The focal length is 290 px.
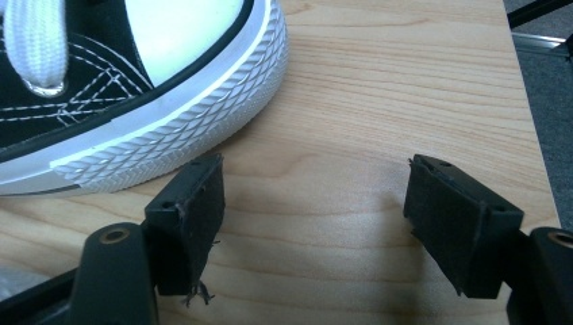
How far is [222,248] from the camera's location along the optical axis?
0.328 ft

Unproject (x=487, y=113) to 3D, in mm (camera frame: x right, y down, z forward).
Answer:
(88, -21, 128)

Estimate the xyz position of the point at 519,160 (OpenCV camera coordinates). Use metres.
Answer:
(0.093, -0.001, 0.116)

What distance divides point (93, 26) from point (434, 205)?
0.104m

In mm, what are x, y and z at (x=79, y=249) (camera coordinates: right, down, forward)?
(-71, 30, 100)

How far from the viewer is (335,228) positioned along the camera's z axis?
10.3 cm

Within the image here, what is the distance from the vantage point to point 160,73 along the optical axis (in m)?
0.084

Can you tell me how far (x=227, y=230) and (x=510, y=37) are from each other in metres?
0.171

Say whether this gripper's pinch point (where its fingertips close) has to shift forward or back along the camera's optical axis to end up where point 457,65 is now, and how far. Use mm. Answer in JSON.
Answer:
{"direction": "forward", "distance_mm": 30}

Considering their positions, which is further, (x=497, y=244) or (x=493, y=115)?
(x=493, y=115)

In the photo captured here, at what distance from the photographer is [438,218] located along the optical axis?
7.4cm

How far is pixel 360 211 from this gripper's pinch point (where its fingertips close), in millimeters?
22

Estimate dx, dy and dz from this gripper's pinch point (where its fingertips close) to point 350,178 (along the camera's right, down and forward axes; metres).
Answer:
(0.016, 0.000, 0.000)

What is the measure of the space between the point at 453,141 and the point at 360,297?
7.4 cm

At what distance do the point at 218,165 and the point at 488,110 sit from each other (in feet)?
0.392

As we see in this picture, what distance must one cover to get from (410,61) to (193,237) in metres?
0.130

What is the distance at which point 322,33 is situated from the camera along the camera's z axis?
15.4cm

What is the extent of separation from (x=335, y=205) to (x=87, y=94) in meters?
0.085

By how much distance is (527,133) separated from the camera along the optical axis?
0.402 feet

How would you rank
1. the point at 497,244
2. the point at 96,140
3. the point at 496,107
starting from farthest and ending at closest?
the point at 496,107, the point at 96,140, the point at 497,244

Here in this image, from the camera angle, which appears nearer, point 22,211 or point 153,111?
point 153,111

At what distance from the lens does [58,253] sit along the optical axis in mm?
100

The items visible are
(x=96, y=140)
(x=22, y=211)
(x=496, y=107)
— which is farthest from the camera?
(x=496, y=107)

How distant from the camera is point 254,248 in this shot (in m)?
0.100

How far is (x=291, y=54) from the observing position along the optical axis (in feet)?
0.479

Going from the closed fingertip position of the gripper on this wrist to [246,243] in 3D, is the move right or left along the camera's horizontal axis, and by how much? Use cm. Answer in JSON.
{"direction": "left", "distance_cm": 2.2}

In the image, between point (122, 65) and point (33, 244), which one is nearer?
point (122, 65)
